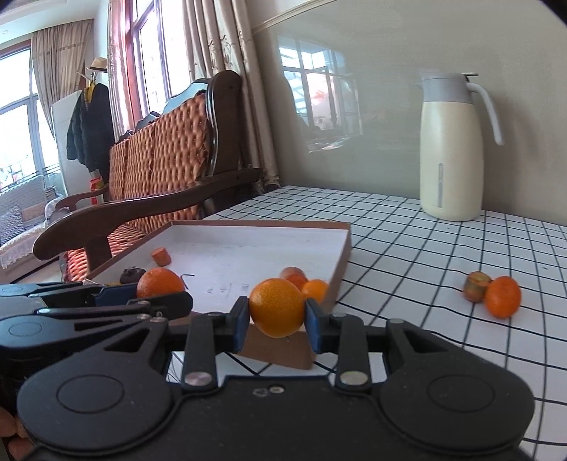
Less than 700 mm from the camera: is that where the cream thermos jug at (452,153) is? (Y/N)

Y

Less than 600 mm from the camera: is that where the checked tablecloth at (425,248) is? (Y/N)

Y

Less than 560 mm from the camera: is that where the wooden chair at (160,170) is? (Y/N)

N

Less than 200 mm from the camera: is that where the spot at (278,238) is? (Y/N)

N

Less than 1800 mm from the camera: is that where the spot at (269,169) is? (Y/N)

Y

Less than 110 mm from the camera: is that where the spot at (399,357) is? (Y/N)

Y

What is the distance between the camera and the spot at (122,319), in millimeters?

around 109 mm

